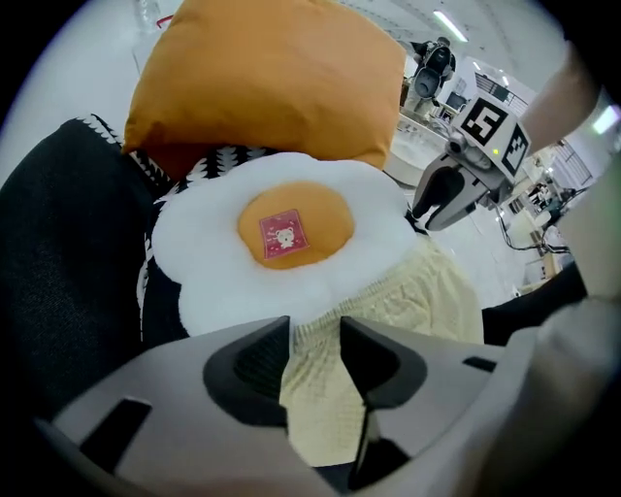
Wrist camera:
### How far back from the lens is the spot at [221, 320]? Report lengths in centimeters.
About 10.1 centimeters.

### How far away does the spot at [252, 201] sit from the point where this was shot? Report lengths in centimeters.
Depth: 14.6 centimeters.

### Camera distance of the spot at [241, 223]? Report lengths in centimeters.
It's 13.3 centimeters away.

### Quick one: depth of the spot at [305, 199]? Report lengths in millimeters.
Around 153 millimeters.

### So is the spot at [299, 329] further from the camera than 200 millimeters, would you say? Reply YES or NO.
NO

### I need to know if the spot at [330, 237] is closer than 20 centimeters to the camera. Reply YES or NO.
YES

